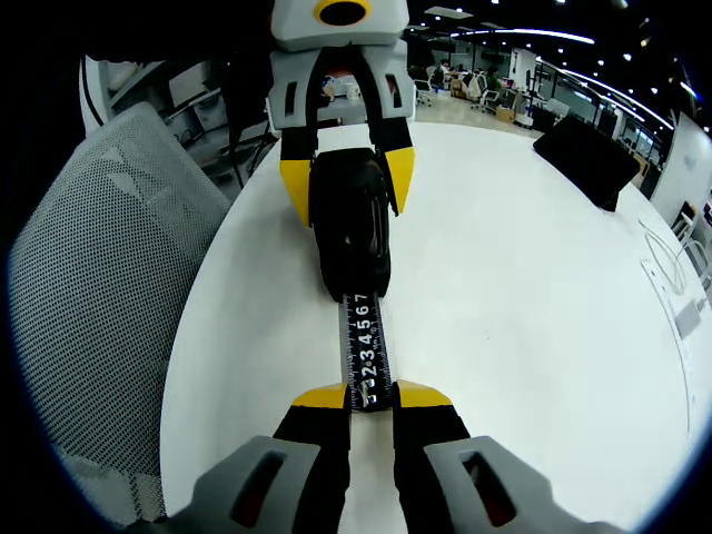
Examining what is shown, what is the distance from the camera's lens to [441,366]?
131mm

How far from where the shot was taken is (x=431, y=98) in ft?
12.337

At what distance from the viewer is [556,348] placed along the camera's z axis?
125mm

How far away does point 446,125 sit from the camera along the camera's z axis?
17.04 inches

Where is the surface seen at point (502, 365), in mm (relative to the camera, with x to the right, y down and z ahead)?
(88, 59, 126)

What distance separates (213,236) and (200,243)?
0.077 feet

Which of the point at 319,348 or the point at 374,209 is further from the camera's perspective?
the point at 319,348

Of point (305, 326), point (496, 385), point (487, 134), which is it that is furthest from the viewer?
point (487, 134)

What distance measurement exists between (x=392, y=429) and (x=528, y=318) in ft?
0.410

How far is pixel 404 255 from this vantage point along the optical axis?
18.9 centimetres

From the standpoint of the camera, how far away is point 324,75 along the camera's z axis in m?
0.115

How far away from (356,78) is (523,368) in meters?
0.224

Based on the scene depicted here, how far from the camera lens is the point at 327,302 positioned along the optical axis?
165 mm

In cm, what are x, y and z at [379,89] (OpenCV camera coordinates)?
(0.9, -11.8, 11.7)

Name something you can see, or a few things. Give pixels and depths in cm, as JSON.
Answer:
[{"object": "blade", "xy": [366, 339], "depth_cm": 13.5}]

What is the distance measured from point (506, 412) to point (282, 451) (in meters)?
0.128

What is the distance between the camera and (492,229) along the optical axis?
0.205 metres

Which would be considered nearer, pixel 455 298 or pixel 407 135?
pixel 407 135
